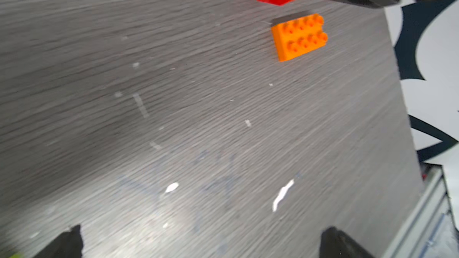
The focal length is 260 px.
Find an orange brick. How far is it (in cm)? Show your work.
Location: (299, 36)
Opposite edges: (295, 19), (305, 53)
Size in pixels = sqrt((305 - 295)^2 + (53 - 19)^2) = 35 px
Actual size ≈ 3.1 cm
Depth = focal length * actual size / size in pixels = 260 * 3.1 / 35 = 23.0 cm
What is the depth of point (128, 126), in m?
0.163
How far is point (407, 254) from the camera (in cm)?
35.0
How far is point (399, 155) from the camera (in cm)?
36.2
